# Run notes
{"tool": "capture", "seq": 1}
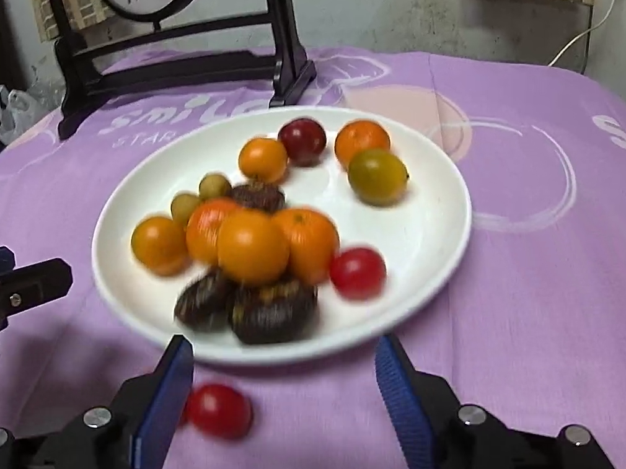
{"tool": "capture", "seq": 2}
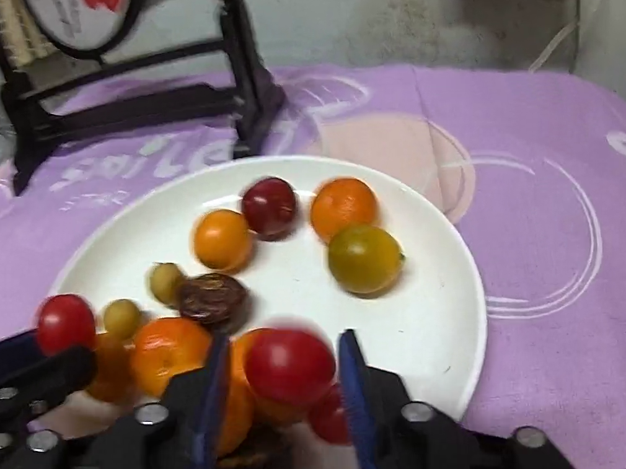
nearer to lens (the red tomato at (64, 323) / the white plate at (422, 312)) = The red tomato
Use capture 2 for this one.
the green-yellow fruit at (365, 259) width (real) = 43 mm
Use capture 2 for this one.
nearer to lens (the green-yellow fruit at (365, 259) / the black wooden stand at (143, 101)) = The green-yellow fruit
